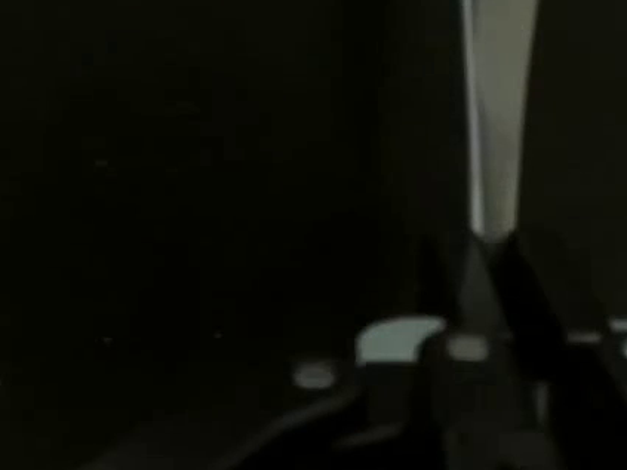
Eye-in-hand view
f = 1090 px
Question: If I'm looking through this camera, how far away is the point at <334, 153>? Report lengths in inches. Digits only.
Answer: 7.8

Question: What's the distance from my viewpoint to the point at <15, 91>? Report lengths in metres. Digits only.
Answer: 0.185

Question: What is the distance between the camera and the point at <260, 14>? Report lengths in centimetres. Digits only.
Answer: 19.3

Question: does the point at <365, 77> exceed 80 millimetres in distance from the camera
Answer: Yes.

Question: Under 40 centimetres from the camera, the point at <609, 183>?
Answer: Yes.

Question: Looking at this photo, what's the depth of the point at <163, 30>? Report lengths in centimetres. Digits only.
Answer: 19.0

